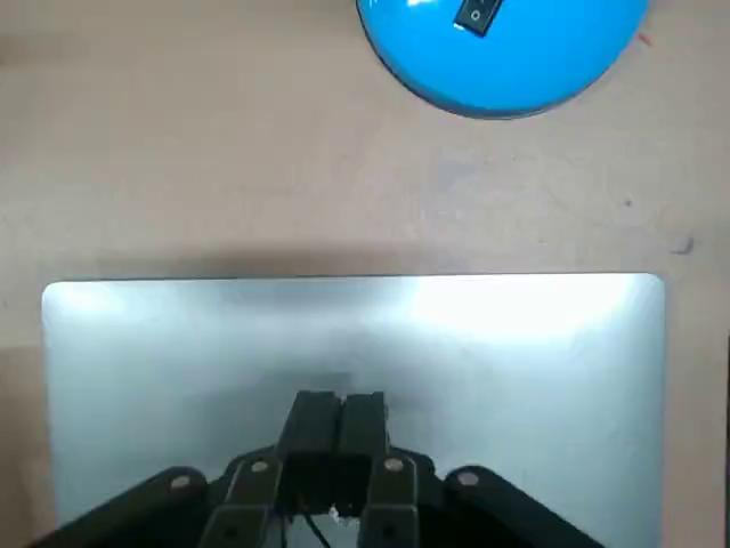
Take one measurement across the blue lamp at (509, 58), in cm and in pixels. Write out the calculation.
Actual size ≈ 10.8 cm
Opposite edges: (381, 58), (616, 58)
Size in the image = 616 - 381 = 235 px
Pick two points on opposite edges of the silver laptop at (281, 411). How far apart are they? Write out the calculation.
Actual size ≈ 30.9 cm
Opposite edges: (49, 411), (662, 411)
Size in the image = 662 - 49 = 613 px
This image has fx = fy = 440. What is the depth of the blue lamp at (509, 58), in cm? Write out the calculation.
Depth = focal length · actual size / size in the image = 440 · 10.8 / 235 = 20.2 cm
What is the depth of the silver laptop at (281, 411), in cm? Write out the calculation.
Depth = focal length · actual size / size in the image = 440 · 30.9 / 613 = 22.2 cm
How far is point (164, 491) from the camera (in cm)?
9.3
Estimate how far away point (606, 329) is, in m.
0.215
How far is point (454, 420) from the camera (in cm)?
22.0
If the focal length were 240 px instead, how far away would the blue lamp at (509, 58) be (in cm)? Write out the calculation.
Depth = focal length · actual size / size in the image = 240 · 10.8 / 235 = 11.0 cm
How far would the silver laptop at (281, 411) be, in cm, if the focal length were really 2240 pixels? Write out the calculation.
Depth = focal length · actual size / size in the image = 2240 · 30.9 / 613 = 112.9 cm
